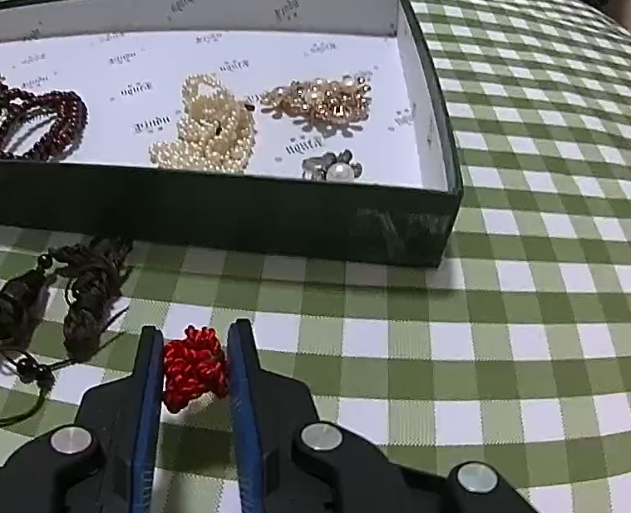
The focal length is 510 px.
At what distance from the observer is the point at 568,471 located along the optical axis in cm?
12.7

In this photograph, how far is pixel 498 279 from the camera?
0.18 meters

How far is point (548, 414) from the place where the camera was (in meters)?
0.14

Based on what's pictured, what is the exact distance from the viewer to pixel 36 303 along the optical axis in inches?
5.98

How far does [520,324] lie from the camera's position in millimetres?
163

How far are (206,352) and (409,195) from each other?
76 millimetres

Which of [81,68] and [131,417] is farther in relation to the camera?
[81,68]

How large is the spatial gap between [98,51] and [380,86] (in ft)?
0.61

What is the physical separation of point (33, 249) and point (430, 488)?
164 mm

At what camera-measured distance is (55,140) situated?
0.688 ft

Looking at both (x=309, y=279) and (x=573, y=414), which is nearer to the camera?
(x=573, y=414)

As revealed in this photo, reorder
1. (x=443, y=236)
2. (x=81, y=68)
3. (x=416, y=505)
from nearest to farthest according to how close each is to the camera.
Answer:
1. (x=416, y=505)
2. (x=443, y=236)
3. (x=81, y=68)

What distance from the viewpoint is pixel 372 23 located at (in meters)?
0.30

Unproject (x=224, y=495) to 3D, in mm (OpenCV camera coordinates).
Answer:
(-20, 62, 121)

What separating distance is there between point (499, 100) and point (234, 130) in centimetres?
15.5

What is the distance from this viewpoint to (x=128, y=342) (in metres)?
0.15

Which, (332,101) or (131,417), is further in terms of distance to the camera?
(332,101)

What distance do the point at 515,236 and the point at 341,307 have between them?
0.08 m

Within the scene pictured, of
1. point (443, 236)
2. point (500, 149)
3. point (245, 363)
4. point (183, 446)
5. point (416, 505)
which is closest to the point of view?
point (416, 505)

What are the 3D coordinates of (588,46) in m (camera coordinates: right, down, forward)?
(0.229, -0.155, 0.342)

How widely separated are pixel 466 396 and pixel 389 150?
118 millimetres

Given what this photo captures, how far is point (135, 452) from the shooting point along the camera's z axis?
7.5cm

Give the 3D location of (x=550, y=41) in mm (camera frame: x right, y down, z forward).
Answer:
(191, -156, 339)
